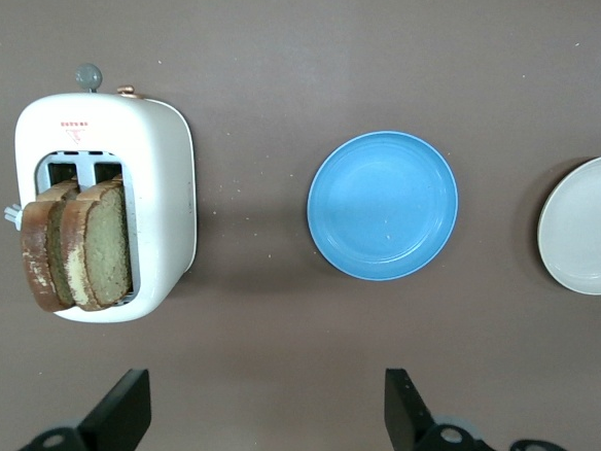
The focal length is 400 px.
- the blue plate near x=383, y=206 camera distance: 54 centimeters
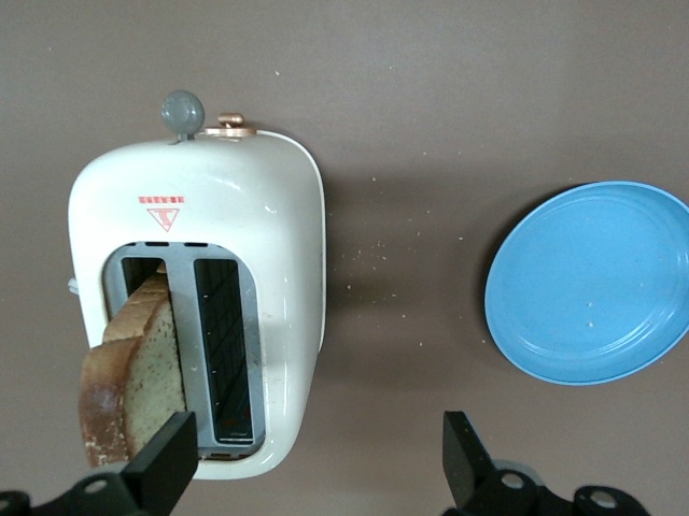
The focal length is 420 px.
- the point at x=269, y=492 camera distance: 50 centimeters
